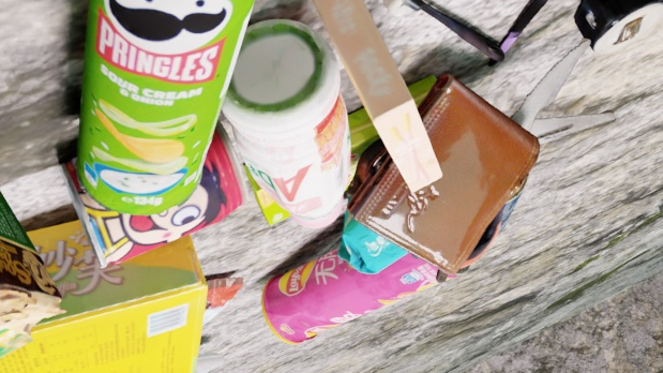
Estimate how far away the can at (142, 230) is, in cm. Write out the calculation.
Opposite edges: (78, 218), (232, 155)
Actual span parallel to the image plane ≈ 9.8 cm
Apparent span = √((232 - 78)² + (218 - 155)²) = 166 px
Focal length ≈ 980 px
Depth = focal length × actual span / apparent span = 980 × 9.8 / 166 = 57.9 cm
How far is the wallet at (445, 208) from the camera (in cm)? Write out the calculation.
Opposite edges: (484, 99), (391, 240)
Actual span parallel to the image plane ≈ 12.1 cm
Apparent span = √((484 - 391)² + (240 - 99)²) = 169 px
Depth = focal length × actual span / apparent span = 980 × 12.1 / 169 = 70.2 cm
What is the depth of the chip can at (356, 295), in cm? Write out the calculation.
Opposite edges: (269, 327), (423, 259)
Actual span parallel to the image plane ≈ 15.8 cm
Apparent span = √((423 - 269)² + (327 - 259)²) = 168 px
Depth = focal length × actual span / apparent span = 980 × 15.8 / 168 = 92.2 cm
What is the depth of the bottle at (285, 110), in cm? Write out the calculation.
Opposite edges: (299, 21), (298, 224)
Actual span parallel to the image plane ≈ 12.4 cm
Apparent span = √((299 - 298)² + (224 - 21)²) = 203 px
Depth = focal length × actual span / apparent span = 980 × 12.4 / 203 = 59.9 cm
